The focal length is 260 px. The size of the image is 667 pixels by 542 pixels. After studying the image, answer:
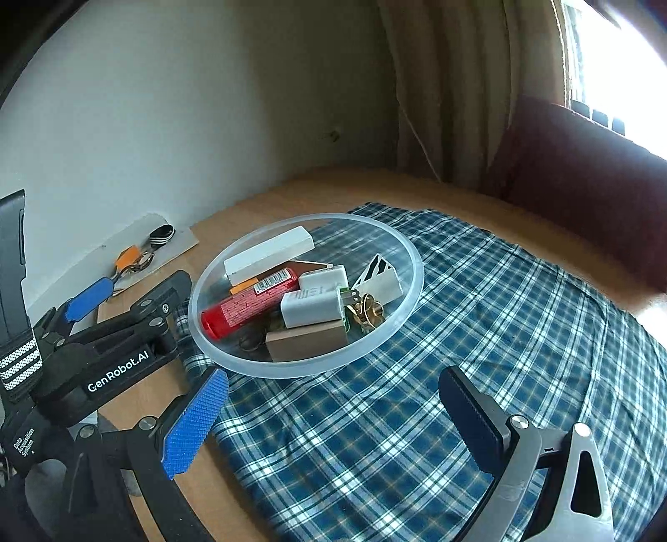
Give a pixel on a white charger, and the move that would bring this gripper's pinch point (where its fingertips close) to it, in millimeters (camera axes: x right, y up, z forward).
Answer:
(313, 306), offset (-17, 27, 54)

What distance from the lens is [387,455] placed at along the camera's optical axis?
136mm

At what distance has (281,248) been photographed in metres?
0.241

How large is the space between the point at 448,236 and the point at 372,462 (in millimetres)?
277

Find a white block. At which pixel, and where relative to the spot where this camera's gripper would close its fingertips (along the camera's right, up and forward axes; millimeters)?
(269, 254), offset (-64, 74, 108)

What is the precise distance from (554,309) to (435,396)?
0.554ft

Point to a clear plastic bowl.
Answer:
(291, 370)

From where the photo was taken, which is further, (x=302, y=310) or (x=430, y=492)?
(x=302, y=310)

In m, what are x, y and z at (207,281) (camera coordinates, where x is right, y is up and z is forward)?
(-0.138, 0.013, 0.253)

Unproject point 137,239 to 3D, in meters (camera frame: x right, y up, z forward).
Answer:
(-0.419, 0.115, 0.416)

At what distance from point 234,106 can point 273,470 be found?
0.628 m

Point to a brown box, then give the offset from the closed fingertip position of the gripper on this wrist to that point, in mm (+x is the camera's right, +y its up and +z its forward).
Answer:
(306, 341), offset (-22, 1, 55)

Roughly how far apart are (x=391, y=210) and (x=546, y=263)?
0.244 m

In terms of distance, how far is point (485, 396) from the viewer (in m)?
0.075

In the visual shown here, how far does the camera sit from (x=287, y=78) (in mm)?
445

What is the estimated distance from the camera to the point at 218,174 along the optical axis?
0.487m

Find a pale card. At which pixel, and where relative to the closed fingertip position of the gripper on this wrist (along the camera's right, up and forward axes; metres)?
(183,244), offset (-0.280, 0.127, 0.277)

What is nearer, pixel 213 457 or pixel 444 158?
pixel 213 457

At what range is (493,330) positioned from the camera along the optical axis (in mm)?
192

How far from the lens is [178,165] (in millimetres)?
420

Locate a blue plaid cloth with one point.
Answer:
(479,333)

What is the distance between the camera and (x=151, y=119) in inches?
12.90

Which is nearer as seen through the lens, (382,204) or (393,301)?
(393,301)
